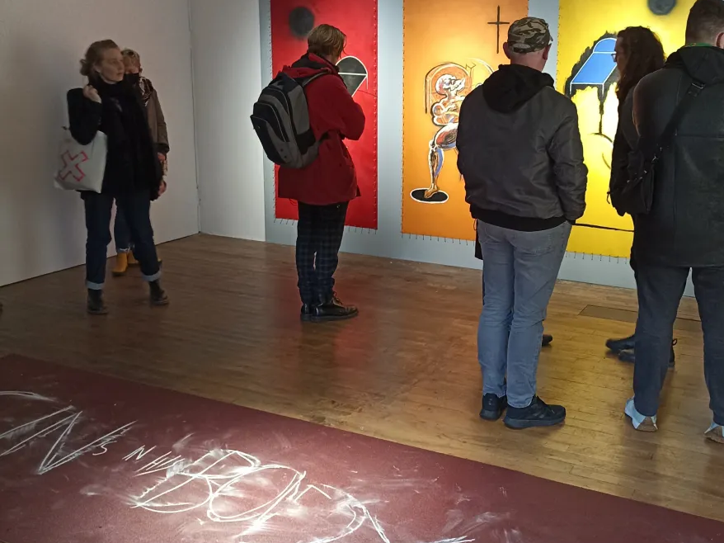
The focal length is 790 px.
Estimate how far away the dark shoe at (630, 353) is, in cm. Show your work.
Opposite edges: (617, 351), (675, 356)
Real span parallel to the image plane ≈ 28.2 cm
Apparent span = √((675 - 617)² + (356 - 351)²) = 58 px
Depth = focal length × real span / apparent span = 790 × 28.2 / 58 = 384.1 cm
